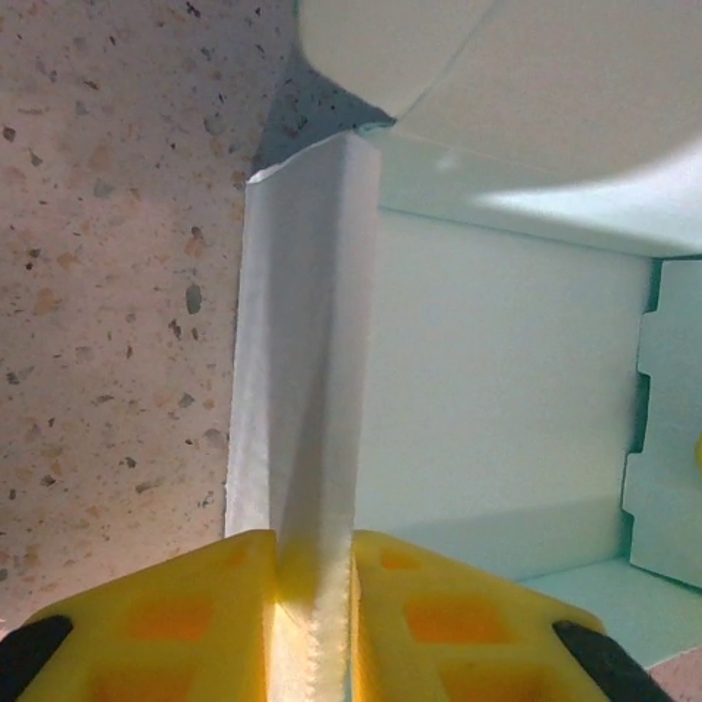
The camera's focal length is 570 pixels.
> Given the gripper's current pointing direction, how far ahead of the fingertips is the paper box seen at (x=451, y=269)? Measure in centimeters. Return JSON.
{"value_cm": 6.5}
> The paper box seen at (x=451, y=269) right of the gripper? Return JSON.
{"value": true}
